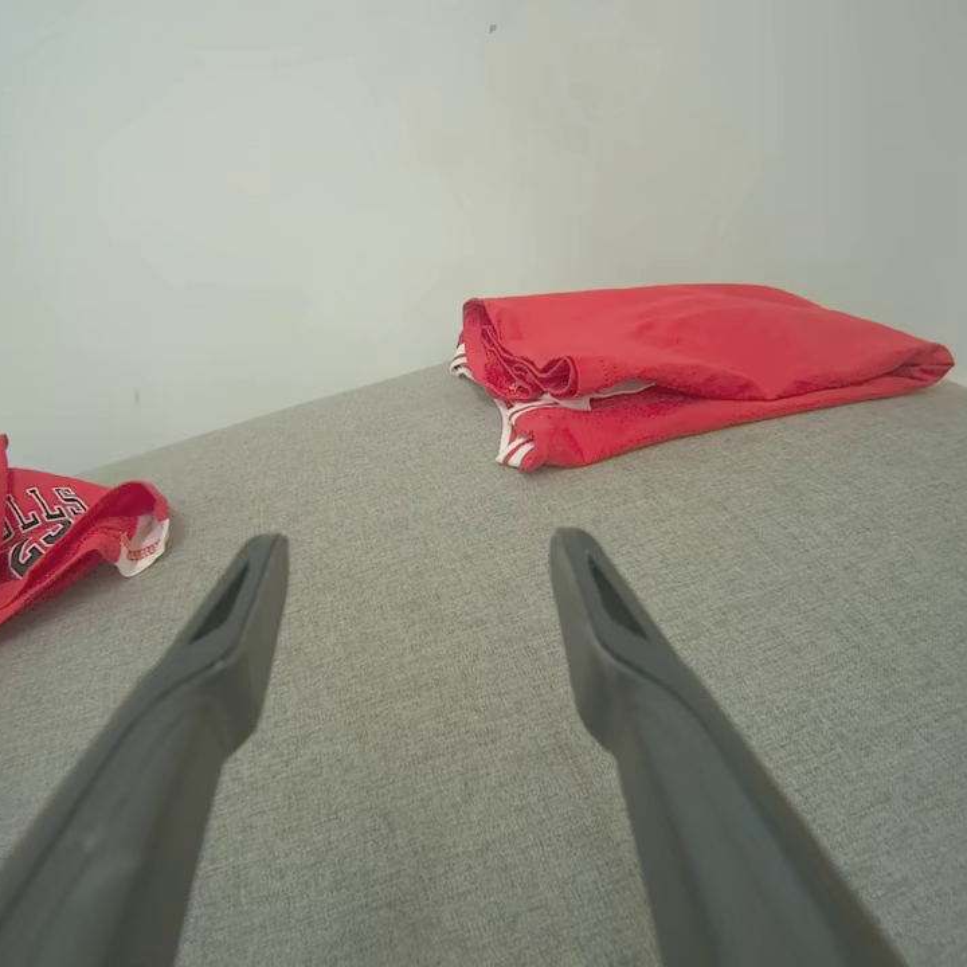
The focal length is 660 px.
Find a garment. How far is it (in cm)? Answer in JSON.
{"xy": [618, 371], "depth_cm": 29.1}
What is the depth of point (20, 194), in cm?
50.9
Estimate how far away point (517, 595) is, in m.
0.242
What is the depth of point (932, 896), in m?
0.147
